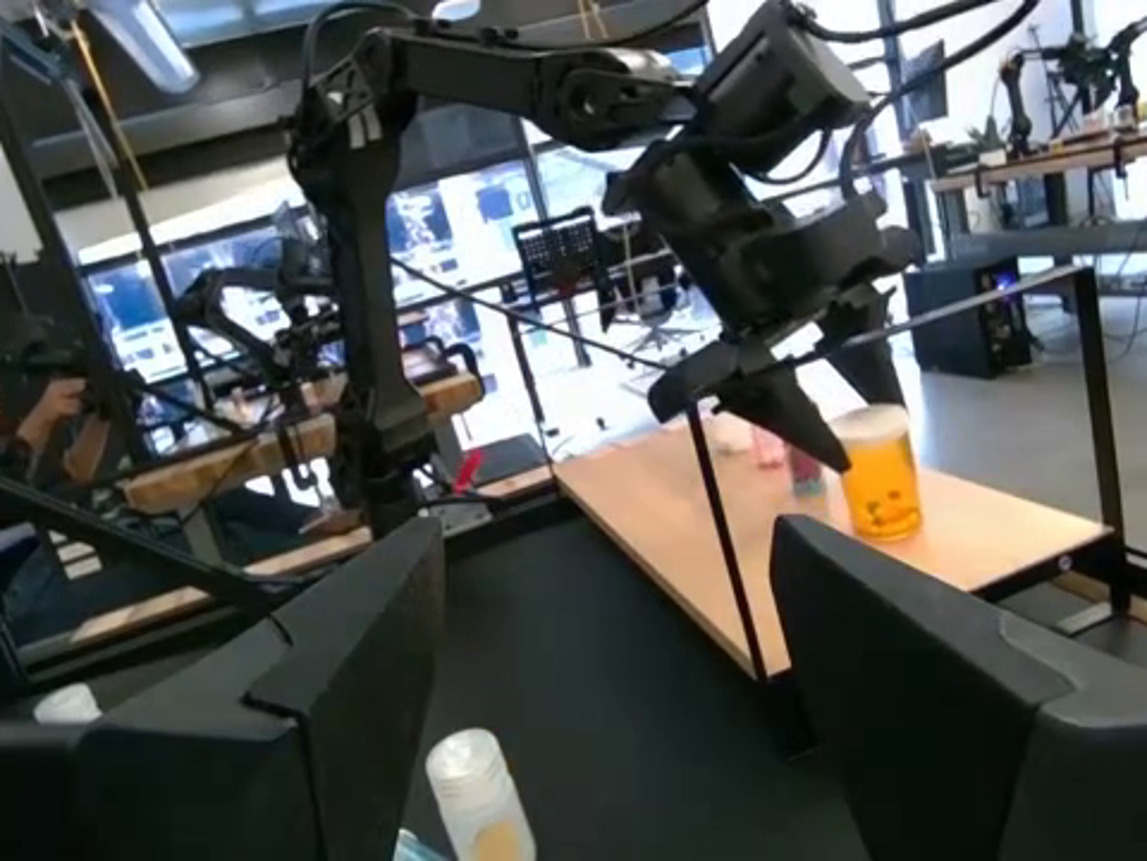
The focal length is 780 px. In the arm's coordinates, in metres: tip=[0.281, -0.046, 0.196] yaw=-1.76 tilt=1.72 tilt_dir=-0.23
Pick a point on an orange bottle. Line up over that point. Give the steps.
Orange bottle: pixel (878, 479)
Where the gripper would land: below the image
Gap right in the image ≈ 0.146 m
Gap up in the image ≈ 0.309 m
Image right, in the arm's axes = (cos(yaw), sin(yaw)) = (cos(-1.76), sin(-1.76)) = (-0.188, -0.982)
Image up, in the arm's axes = (-sin(yaw), cos(yaw)) = (0.982, -0.188)
Move = gap right * image right + gap up * image up = 0.146 * (-0.188, -0.982) + 0.309 * (0.982, -0.188) = (0.276, -0.201) m
Target = tip + move = (0.281, -0.046) + (0.276, -0.201) = (0.557, -0.247) m
Length of the move = sqrt(0.276^2 + (-0.201)^2) = 0.341 m
Lined up already (within 0.02 m)? 0.341 >= 0.02, so no
